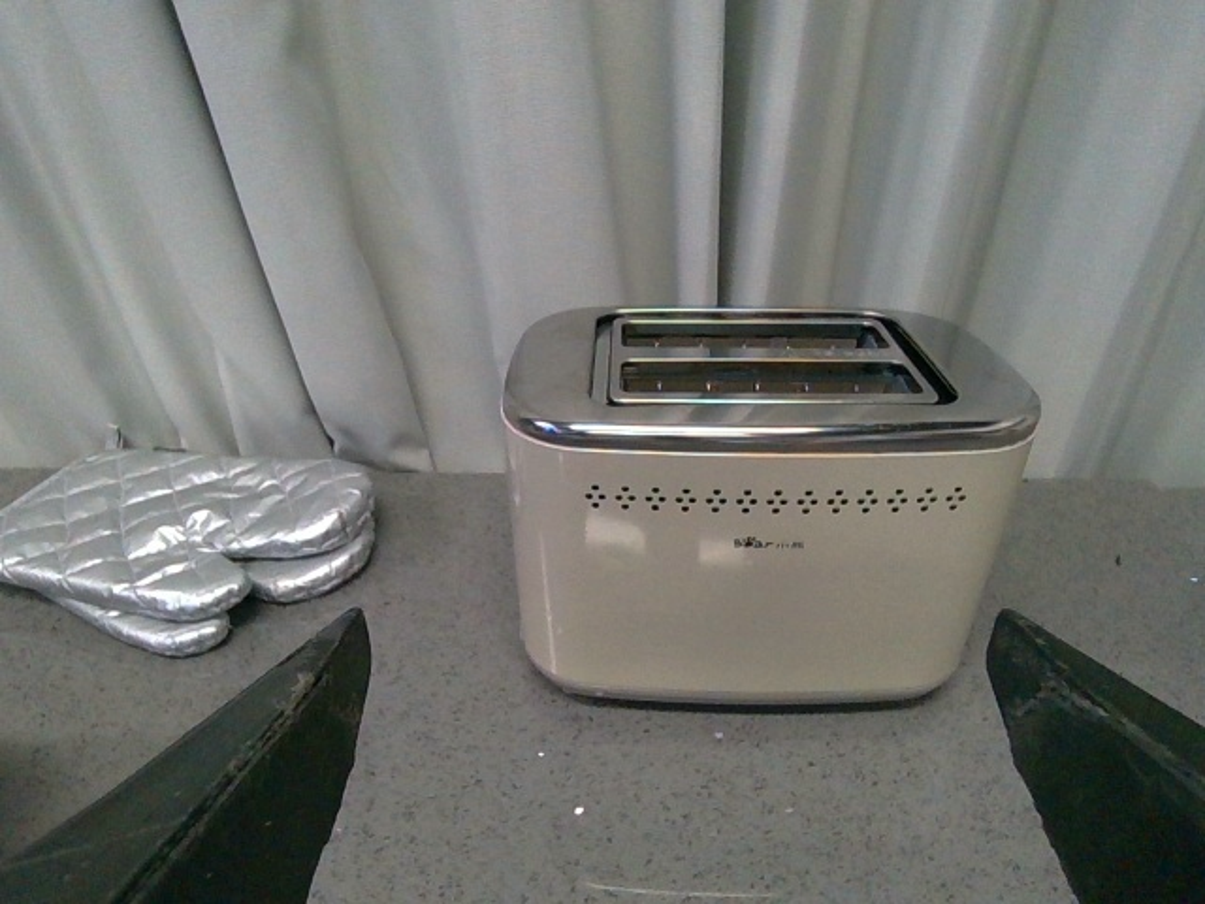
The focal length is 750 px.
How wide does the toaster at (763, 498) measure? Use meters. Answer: about 0.229m
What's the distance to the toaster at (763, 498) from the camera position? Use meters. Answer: about 0.329m
